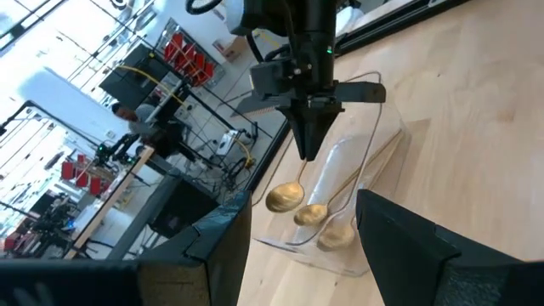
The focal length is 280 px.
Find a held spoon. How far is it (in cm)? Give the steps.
Position in the image: (285, 197)
Opposite edges: (285, 183), (301, 200)
Size in the image = √((301 − 285)² + (200 − 183)²) = 23 px
True size ≈ 2.9 cm
Depth = focal length × true size ÷ size in the image = 280 × 2.9 ÷ 23 = 35.3 cm
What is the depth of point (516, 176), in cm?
26.9
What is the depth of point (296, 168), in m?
0.561
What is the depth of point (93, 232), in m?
2.267
